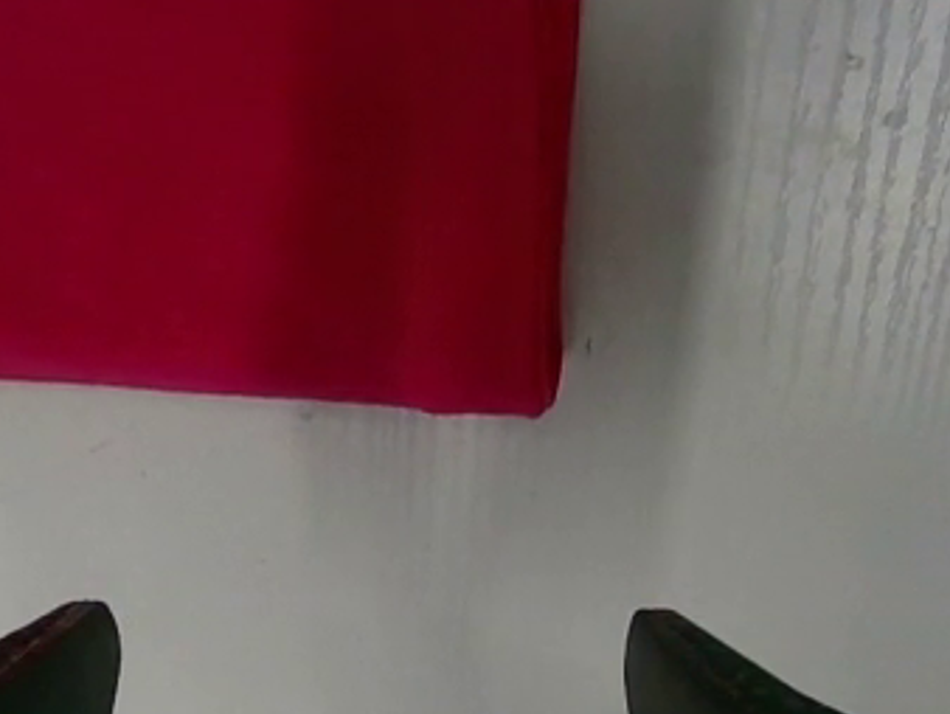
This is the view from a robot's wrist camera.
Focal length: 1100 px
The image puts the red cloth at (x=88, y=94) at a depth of 175 mm.
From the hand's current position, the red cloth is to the left.
